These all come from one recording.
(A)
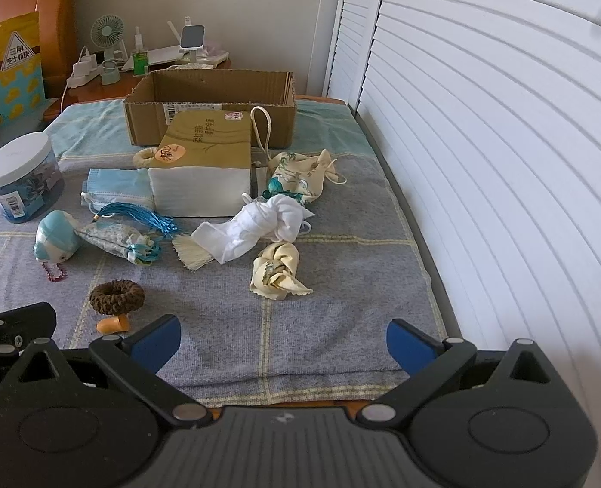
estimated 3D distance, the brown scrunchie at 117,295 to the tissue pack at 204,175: 13.1 cm
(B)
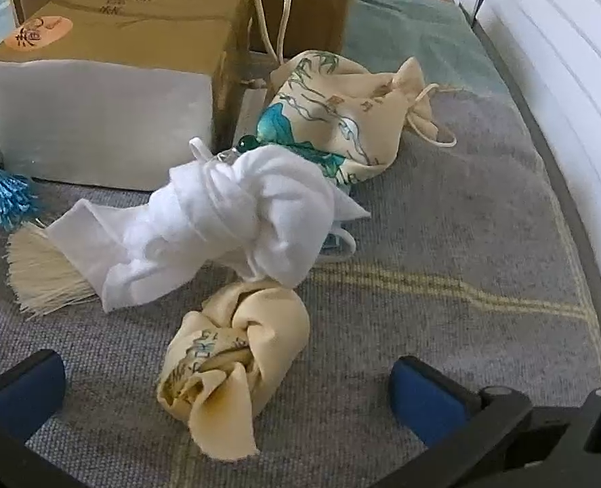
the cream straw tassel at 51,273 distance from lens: 16.1 cm
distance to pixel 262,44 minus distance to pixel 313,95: 12.6 cm
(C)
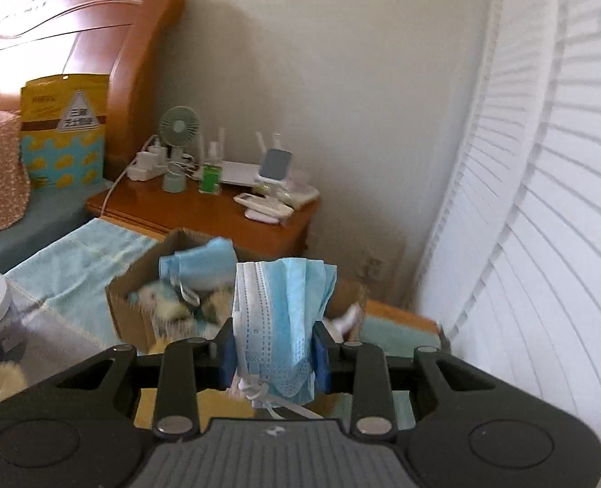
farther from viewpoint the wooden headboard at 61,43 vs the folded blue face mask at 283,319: the wooden headboard
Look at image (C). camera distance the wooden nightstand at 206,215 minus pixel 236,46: -12.6 cm
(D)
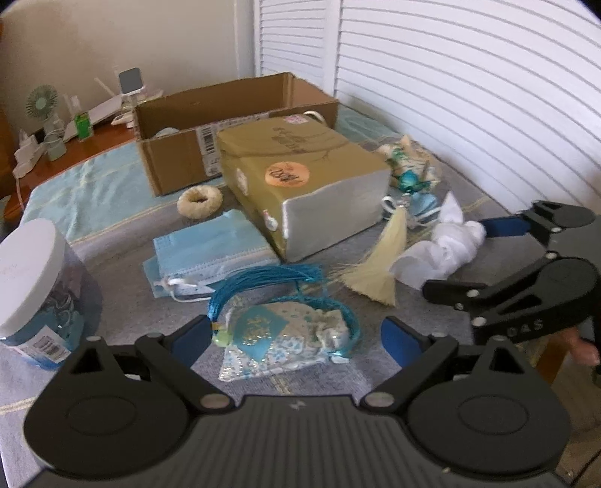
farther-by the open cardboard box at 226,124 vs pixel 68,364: 18.2 cm
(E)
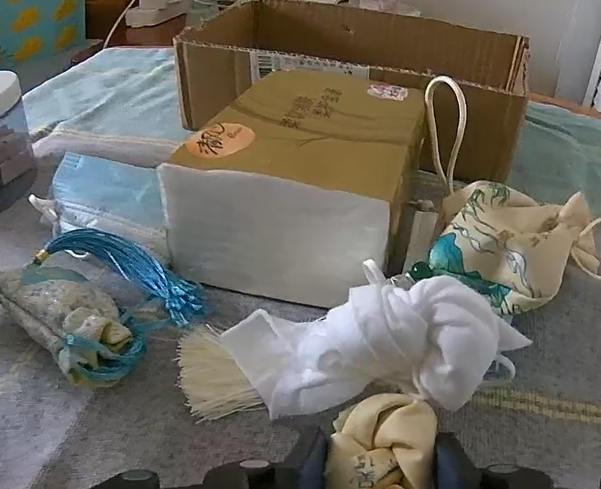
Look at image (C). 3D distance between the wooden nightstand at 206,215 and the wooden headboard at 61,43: 91.8 cm
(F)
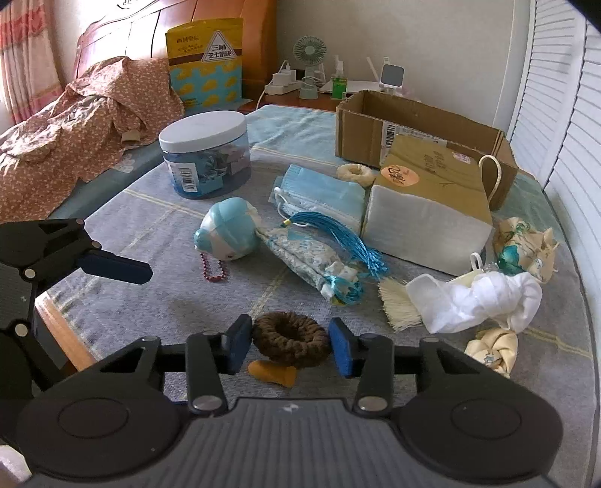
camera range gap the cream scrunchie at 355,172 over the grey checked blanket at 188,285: 9.9 cm
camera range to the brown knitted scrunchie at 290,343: 13.5 cm
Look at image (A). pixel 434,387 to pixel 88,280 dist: 28.5 cm
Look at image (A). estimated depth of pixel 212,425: 5.0 cm
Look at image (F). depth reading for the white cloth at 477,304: 14.0 cm
